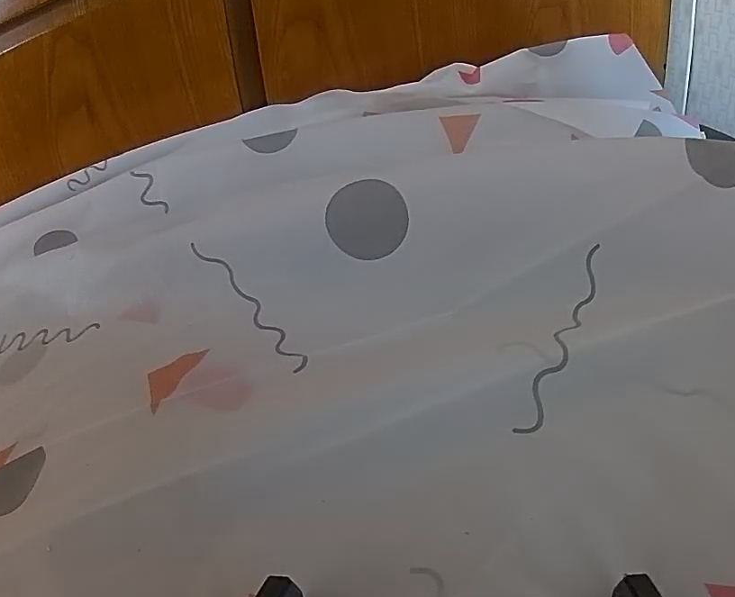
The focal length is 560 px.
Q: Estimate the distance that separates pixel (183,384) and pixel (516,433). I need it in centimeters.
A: About 11.4 cm
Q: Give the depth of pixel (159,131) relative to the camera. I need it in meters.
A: About 0.395 m
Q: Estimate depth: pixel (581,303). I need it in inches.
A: About 7.2 in
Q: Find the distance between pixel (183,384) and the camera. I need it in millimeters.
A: About 186 mm
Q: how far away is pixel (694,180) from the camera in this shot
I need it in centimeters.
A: About 17.5 cm
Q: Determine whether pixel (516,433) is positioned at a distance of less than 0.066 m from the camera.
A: No
